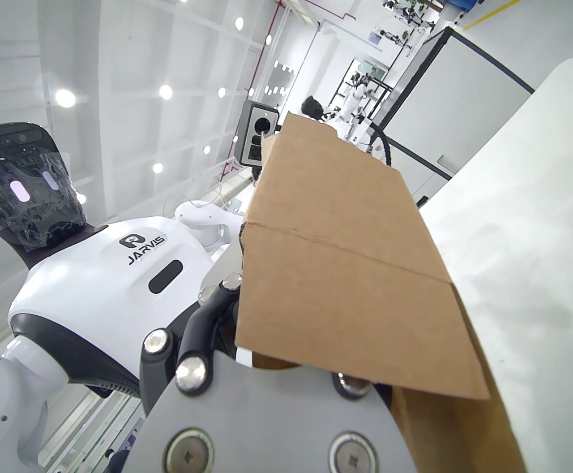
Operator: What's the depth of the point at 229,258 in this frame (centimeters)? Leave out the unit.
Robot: 11.2
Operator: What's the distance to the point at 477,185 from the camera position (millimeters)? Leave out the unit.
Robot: 457
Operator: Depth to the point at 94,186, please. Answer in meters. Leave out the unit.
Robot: 3.523
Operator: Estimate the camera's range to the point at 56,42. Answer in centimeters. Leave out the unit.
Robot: 228.3
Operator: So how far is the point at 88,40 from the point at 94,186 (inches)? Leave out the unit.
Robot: 82.0
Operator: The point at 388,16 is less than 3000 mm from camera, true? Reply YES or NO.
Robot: NO.
